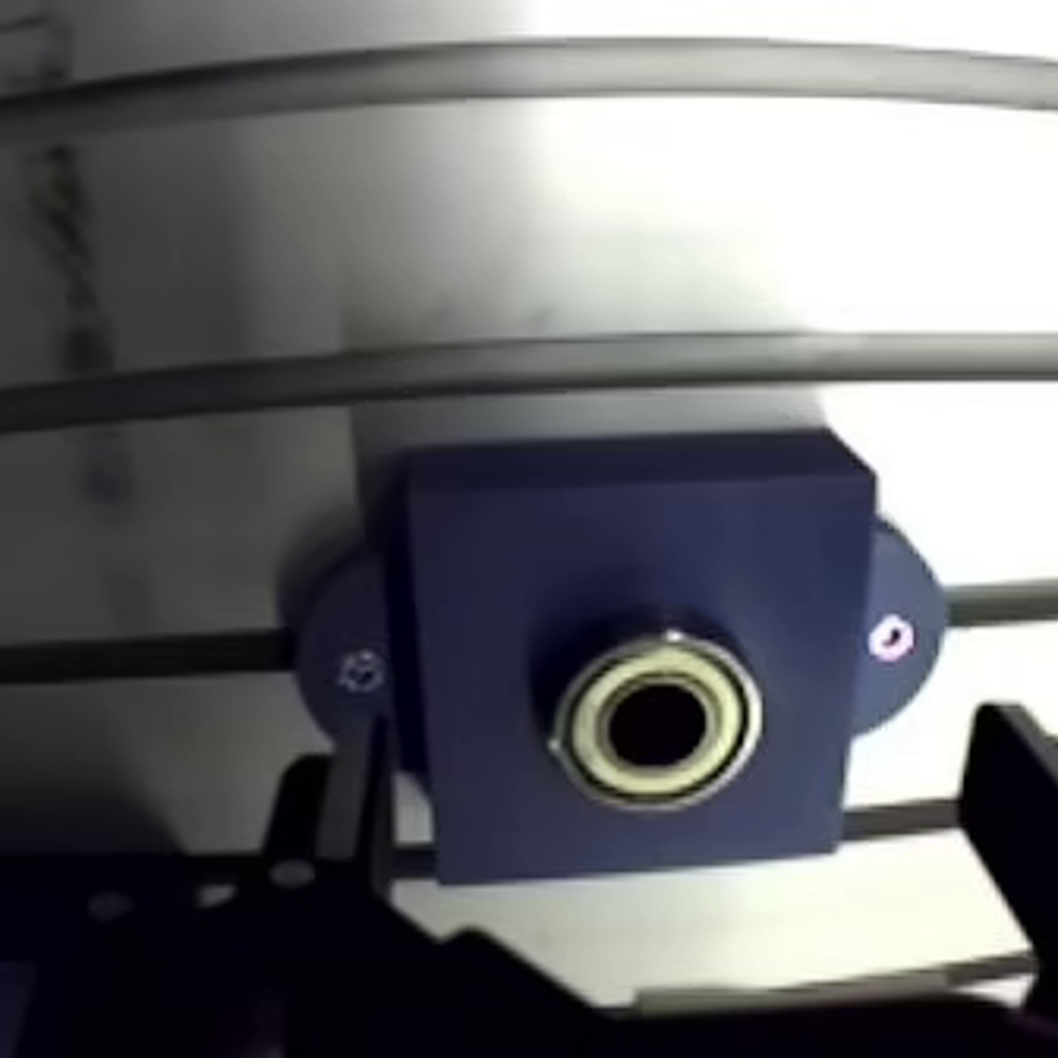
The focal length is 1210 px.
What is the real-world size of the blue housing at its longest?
4.6 inches
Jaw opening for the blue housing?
3.0 inches
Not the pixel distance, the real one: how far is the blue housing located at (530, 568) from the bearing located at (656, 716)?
1.3 inches
